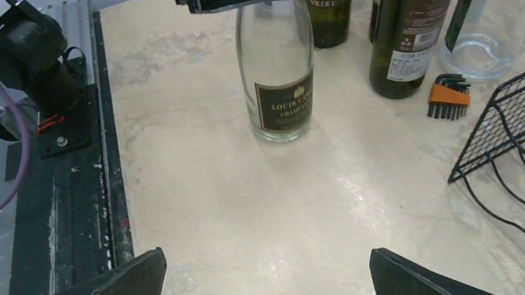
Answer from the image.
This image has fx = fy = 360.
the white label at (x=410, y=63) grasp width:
50 mm
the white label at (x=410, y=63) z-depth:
433 mm
